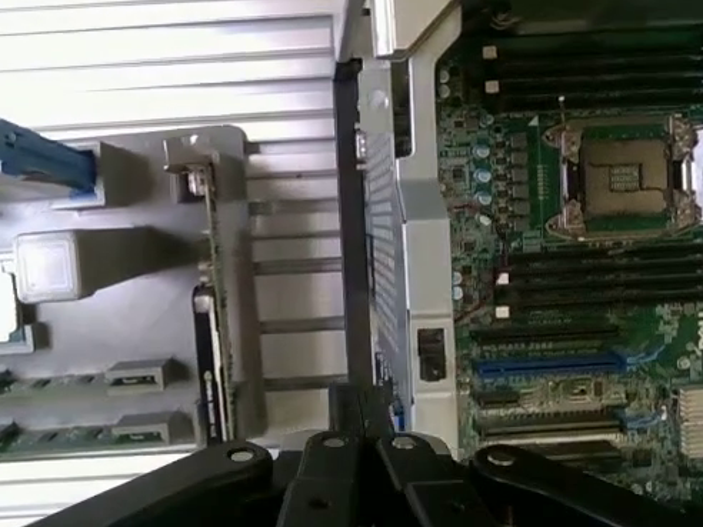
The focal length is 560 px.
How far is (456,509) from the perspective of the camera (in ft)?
0.282

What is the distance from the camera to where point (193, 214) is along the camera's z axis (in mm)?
359

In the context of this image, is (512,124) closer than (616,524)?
No

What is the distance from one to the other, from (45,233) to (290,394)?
0.678 ft

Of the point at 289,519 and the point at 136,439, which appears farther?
the point at 136,439

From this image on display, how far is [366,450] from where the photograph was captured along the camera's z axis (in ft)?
0.395

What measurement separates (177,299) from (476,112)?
22.6cm

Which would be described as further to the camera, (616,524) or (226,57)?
(226,57)

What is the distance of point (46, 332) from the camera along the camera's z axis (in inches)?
14.08

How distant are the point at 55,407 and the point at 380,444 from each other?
324 millimetres

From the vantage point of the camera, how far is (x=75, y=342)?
0.359m

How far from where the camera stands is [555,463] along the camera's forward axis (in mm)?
107

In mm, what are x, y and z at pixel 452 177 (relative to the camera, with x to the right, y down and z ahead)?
(63, -54, 360)

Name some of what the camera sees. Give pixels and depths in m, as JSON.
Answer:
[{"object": "grey holder tray", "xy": [129, 209], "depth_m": 0.357}, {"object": "processor socket", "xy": [622, 173], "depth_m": 0.366}]

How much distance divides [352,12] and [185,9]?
17.6 centimetres

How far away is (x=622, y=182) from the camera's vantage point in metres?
0.367

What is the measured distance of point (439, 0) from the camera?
0.206m

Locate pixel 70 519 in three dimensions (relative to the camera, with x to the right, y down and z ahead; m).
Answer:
(-0.042, 0.038, 0.082)
